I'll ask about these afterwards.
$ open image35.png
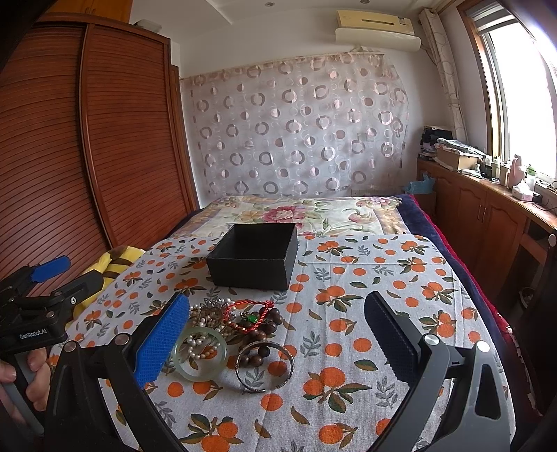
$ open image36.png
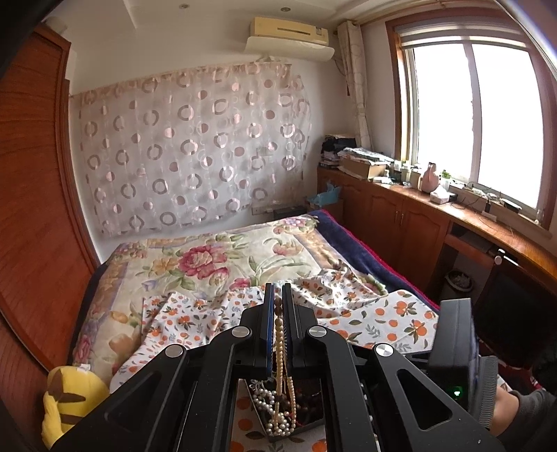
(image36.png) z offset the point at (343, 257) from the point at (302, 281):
0.179 m
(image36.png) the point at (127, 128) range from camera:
1.354 m
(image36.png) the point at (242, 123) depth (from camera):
1.748 m
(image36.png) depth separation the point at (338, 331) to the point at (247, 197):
1.715 m
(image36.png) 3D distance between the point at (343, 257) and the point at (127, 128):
1.982 m
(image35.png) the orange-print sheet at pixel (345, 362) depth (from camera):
0.195 m
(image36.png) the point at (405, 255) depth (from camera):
1.386 m
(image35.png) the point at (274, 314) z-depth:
0.264 m
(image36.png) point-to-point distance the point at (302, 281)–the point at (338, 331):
0.528 m
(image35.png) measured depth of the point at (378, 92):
1.589 m
